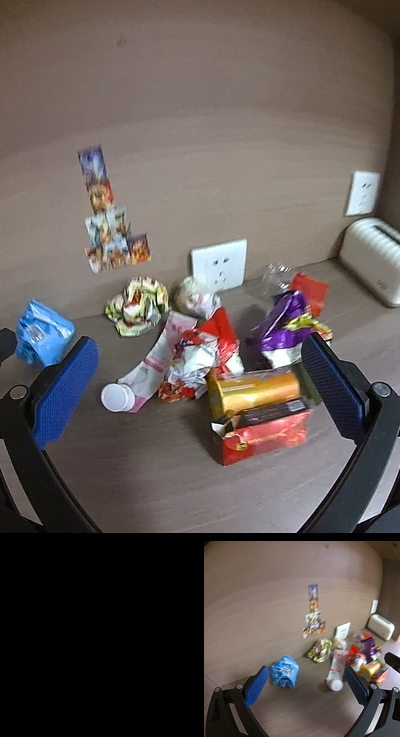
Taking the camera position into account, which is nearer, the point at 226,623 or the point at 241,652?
the point at 226,623

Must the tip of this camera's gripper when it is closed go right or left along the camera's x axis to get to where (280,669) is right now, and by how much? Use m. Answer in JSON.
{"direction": "left", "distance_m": 0.064}

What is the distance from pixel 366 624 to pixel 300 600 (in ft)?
1.55

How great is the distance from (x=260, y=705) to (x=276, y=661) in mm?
159

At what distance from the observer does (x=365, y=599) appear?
0.34 meters

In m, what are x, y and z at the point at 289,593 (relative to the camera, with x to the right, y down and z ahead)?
(-0.029, -0.106, 0.195)

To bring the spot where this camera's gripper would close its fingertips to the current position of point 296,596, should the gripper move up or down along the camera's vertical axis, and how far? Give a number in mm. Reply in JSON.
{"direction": "up", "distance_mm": 142}

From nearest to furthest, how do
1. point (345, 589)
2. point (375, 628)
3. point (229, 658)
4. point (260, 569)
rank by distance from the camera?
point (260, 569), point (229, 658), point (345, 589), point (375, 628)

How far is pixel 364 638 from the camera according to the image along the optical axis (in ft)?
1.15

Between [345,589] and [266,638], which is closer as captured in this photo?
[266,638]

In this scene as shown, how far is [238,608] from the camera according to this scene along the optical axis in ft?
0.52

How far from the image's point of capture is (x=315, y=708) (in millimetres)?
195

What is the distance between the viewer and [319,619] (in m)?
0.28

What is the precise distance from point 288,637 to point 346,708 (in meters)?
0.27

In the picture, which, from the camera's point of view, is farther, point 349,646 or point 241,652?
point 349,646

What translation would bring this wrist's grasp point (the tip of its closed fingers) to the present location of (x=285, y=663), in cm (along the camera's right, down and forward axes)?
(-5.0, 2.4, 10.6)

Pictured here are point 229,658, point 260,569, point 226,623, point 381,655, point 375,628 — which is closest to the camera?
point 260,569

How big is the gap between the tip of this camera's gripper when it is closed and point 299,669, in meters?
0.18

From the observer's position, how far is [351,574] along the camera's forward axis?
229mm

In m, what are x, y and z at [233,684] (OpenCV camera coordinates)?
(-0.262, 0.165, 0.245)

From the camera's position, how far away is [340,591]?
0.25 m

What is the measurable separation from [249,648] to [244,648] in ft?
0.05

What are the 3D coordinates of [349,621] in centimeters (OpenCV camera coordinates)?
(20.5, -8.0, 36.4)

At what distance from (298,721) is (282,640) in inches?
9.07

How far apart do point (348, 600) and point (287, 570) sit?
244 millimetres

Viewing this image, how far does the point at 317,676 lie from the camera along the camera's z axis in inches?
10.80

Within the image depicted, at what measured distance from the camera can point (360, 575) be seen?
0.800ft
